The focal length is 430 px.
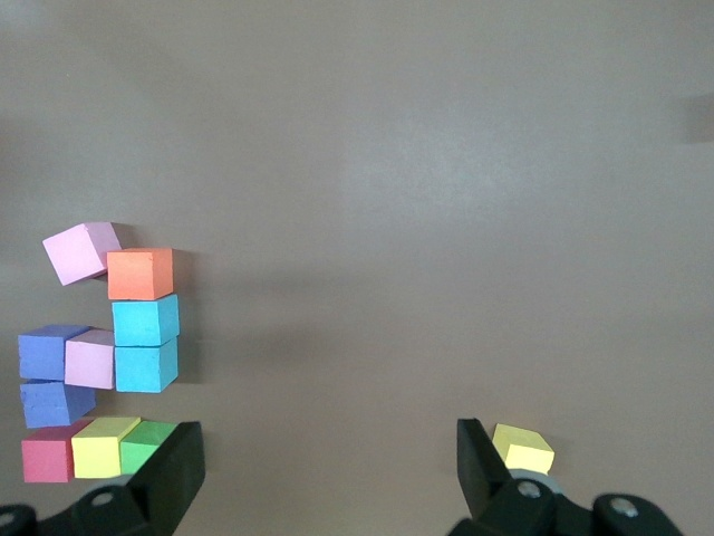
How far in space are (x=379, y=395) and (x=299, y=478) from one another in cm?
17.7

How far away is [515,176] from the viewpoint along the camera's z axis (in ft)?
1.927

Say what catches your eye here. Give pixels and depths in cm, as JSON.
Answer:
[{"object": "loose yellow block", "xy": [522, 449], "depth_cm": 57.4}]

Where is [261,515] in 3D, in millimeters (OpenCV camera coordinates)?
(-149, 374, 652)

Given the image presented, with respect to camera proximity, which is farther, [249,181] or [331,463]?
[331,463]

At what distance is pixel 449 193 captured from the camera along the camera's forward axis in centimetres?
59.1

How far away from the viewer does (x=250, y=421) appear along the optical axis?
24.99 inches

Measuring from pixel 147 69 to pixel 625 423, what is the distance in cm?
83.8

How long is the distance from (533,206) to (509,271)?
96mm

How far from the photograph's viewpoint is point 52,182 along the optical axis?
0.596m

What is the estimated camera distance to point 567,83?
0.572 metres

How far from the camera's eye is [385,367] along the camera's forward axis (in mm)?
622

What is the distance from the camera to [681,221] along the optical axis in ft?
1.940

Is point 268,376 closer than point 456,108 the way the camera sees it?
No

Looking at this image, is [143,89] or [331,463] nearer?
[143,89]

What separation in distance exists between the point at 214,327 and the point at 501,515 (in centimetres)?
57.6

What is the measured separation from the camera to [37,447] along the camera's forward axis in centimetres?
57.9

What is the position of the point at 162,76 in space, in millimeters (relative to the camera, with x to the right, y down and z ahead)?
(-265, -260, 575)
